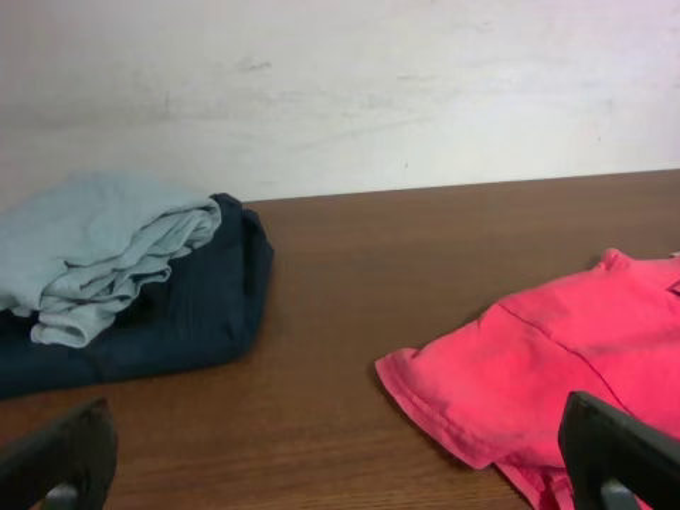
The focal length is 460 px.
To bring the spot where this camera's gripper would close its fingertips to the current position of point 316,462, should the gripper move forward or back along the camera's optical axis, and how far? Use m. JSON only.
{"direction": "forward", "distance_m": 0.180}

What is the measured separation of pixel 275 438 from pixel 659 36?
24.96 inches

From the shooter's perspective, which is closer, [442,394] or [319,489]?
[319,489]

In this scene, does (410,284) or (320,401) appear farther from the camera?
(410,284)

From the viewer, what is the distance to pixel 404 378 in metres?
0.307

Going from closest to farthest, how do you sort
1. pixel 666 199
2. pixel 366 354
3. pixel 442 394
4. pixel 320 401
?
1. pixel 442 394
2. pixel 320 401
3. pixel 366 354
4. pixel 666 199

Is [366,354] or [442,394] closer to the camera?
[442,394]

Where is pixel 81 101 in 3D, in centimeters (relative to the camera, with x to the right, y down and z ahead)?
(-30.4, -18.1, 53.8)

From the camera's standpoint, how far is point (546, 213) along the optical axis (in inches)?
21.50

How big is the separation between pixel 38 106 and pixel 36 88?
0.021 meters

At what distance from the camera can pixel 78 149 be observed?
22.27 inches

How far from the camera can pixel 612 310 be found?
13.97 inches

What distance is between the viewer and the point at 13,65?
0.513m

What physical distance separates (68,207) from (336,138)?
0.318m

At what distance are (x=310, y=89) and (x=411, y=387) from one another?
390 mm

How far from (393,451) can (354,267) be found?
216 mm

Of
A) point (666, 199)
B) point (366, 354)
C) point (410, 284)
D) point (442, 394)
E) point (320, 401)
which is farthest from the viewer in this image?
point (666, 199)

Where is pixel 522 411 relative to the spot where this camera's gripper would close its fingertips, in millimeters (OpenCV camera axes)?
(113, 63, 187)

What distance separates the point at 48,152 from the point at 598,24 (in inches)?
26.94

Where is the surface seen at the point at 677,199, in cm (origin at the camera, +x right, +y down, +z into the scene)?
(41.8, -6.9, 56.2)

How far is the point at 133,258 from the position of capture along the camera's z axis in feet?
1.183

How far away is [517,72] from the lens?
22.17 inches

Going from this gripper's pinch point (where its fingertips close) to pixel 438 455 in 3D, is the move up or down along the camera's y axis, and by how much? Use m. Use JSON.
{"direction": "down", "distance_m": 0.087}

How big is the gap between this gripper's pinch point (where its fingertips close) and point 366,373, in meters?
0.248

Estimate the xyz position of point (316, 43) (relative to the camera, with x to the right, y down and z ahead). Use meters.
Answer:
(-0.027, -0.243, 0.528)

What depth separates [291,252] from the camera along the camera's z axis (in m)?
0.498

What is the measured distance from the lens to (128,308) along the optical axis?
341 millimetres
